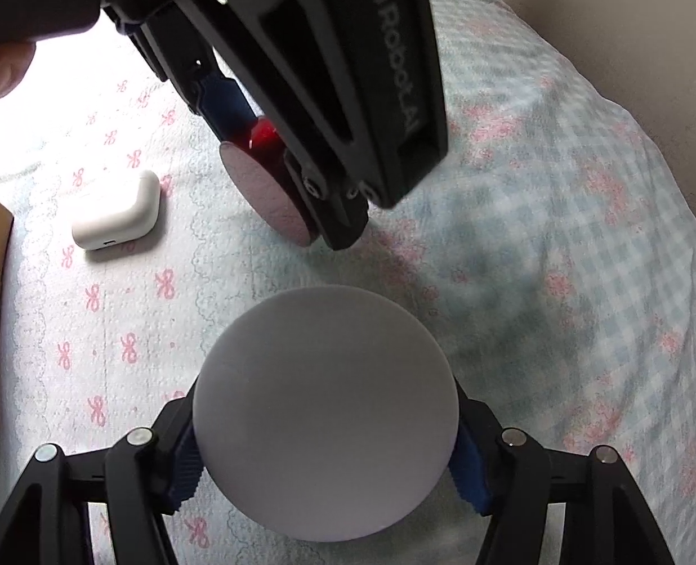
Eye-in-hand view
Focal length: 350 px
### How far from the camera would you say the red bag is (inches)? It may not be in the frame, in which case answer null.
null

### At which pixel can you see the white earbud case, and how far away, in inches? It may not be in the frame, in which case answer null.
(117,218), 5.9 in

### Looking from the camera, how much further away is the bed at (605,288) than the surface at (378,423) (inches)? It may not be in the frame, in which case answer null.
3.1

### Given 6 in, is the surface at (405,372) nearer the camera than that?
Yes.

